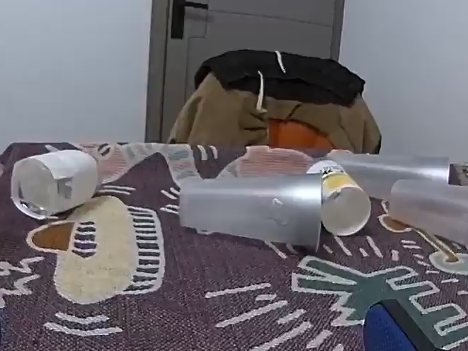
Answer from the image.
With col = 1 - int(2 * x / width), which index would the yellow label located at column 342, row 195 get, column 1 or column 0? Column 0.
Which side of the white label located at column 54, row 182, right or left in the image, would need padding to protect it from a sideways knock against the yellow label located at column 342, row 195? Right.
